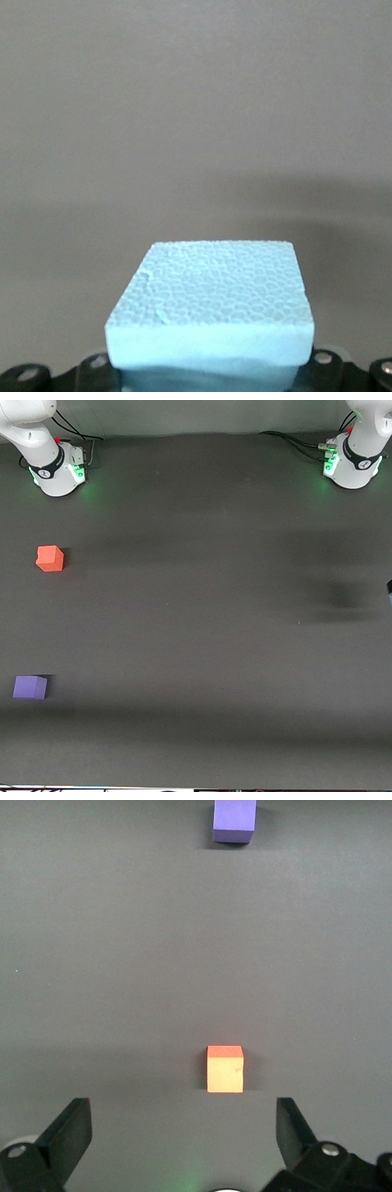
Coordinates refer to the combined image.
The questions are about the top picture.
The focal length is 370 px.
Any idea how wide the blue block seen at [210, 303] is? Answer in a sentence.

The blue block seen at [210, 303] is approximately 6.1 cm in width.

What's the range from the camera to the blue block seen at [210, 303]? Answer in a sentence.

From the viewpoint of this photo, the blue block seen at [210, 303] is 11.5 cm away.

